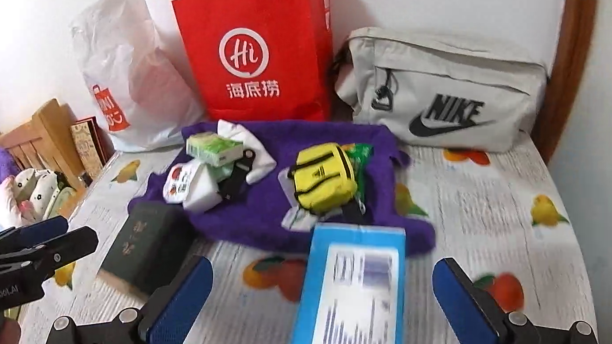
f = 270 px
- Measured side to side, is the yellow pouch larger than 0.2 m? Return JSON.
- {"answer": false}
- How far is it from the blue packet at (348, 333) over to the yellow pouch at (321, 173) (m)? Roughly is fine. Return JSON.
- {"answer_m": 0.20}
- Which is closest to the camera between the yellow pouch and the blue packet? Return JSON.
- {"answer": "blue packet"}
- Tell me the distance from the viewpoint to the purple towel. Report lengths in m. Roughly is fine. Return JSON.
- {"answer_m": 0.30}
